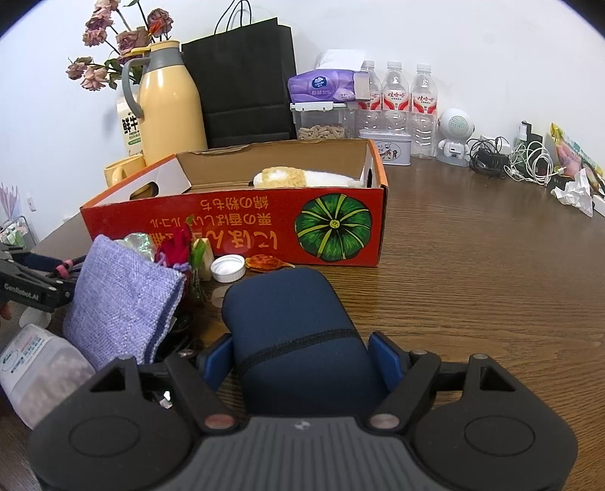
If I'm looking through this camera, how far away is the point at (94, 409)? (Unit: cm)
5
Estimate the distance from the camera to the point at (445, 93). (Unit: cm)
49
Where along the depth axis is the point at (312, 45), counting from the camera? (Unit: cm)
49
